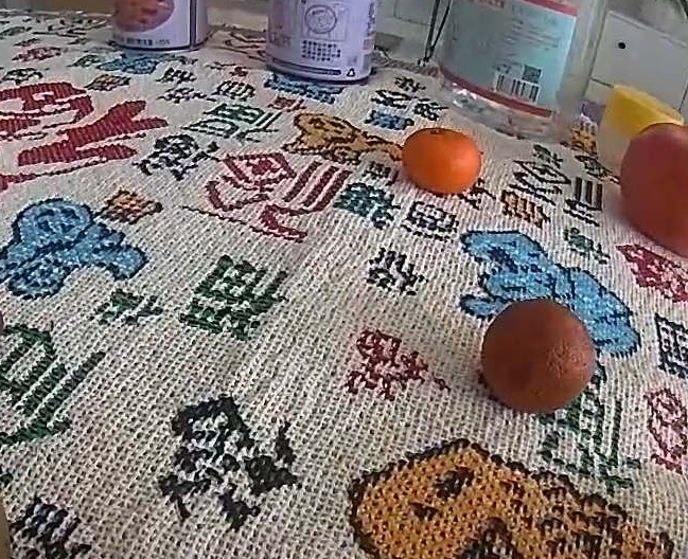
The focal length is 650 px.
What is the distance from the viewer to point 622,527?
0.501 feet

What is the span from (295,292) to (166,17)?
281mm

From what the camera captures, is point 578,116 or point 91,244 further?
point 578,116

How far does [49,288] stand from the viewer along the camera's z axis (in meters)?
0.19

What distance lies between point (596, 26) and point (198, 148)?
243 mm

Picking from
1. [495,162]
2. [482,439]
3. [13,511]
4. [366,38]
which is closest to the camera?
[13,511]

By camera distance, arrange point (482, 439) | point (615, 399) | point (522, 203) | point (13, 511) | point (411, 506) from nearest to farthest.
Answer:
point (13, 511)
point (411, 506)
point (482, 439)
point (615, 399)
point (522, 203)

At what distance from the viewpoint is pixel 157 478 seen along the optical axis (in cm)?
14.0

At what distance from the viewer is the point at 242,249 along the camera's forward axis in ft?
0.73

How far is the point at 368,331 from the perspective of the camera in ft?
0.64

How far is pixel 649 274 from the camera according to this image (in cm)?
27.2

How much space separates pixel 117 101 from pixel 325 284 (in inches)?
7.44

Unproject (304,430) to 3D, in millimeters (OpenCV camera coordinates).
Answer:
(-10, 38, 162)

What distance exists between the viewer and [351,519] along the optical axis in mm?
142

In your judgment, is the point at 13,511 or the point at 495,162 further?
the point at 495,162

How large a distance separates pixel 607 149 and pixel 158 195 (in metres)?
0.26

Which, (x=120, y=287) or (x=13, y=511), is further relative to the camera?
(x=120, y=287)

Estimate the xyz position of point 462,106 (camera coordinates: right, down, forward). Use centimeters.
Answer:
(7.3, -10.6, 38.0)

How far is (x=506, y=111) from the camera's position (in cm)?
36.8

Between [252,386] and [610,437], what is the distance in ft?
0.35

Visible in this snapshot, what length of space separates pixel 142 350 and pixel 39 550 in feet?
0.22

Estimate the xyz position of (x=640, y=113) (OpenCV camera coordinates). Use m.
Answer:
(0.173, -0.105, 0.345)

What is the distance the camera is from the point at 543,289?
23.9 centimetres
